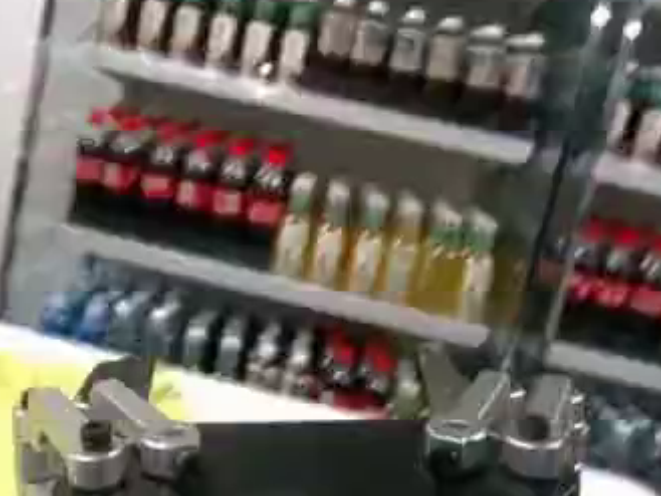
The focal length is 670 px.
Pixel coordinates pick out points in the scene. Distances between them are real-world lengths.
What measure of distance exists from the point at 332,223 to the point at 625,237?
50.4 centimetres

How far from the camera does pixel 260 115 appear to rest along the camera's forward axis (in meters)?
1.32

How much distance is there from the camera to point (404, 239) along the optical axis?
3.938ft

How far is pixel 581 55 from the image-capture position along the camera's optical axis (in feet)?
3.75

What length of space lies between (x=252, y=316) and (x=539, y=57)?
72.1cm

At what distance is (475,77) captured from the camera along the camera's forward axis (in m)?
1.20

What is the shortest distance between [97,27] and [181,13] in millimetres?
160

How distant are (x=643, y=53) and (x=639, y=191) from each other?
25.3cm

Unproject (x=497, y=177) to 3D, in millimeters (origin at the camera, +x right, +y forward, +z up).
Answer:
(316, 1297, 135)

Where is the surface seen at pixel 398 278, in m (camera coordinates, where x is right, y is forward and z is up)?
(0.119, 1.207, -0.053)

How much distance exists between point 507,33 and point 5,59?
4.712 feet

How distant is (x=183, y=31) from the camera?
3.947 feet

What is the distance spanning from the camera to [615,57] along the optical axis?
1.12 meters

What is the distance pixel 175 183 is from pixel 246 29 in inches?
12.96

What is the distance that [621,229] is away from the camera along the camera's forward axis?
1.22 meters

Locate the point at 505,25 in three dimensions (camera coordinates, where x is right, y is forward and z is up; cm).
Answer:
(33.6, 130.2, 43.2)

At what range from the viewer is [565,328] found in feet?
3.97

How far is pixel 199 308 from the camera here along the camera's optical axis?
51.77 inches
